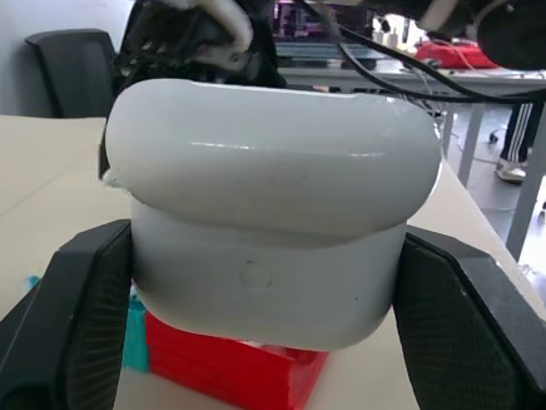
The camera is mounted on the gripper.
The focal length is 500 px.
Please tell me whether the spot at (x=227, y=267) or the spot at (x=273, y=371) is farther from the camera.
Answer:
the spot at (x=273, y=371)
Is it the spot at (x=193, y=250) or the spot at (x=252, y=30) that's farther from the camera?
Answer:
the spot at (x=252, y=30)
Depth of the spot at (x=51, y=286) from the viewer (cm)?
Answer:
6.9cm
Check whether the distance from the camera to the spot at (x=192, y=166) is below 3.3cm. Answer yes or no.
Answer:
no
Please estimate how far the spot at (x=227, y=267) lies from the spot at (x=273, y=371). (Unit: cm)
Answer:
13.9cm
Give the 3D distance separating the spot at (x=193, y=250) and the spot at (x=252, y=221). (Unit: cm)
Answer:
1.3cm
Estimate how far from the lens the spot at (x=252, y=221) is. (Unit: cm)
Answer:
8.2cm
